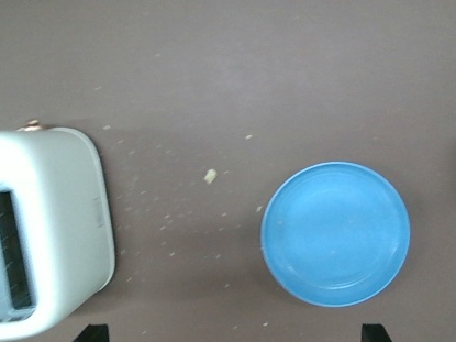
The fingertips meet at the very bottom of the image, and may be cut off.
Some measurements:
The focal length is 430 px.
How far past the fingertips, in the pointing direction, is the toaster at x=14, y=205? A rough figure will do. Approximately 28 centimetres.
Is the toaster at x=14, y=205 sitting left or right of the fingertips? I'm going with left.
